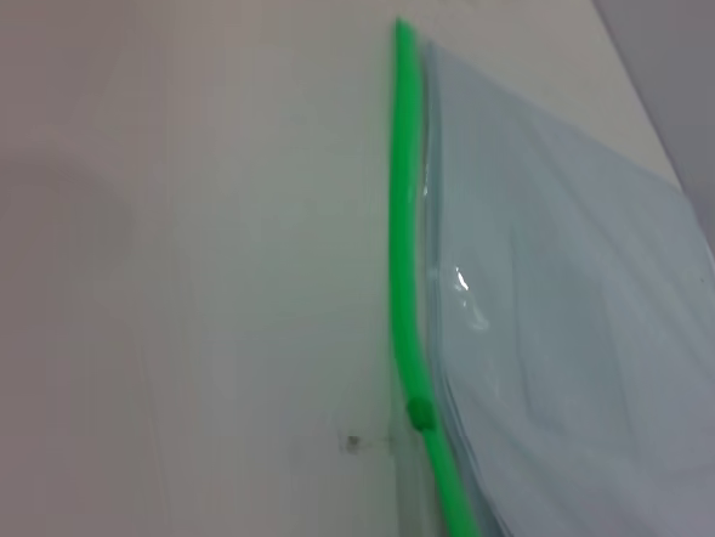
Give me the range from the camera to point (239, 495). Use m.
0.206m
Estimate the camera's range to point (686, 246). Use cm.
43.8cm
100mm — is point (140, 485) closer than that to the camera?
no
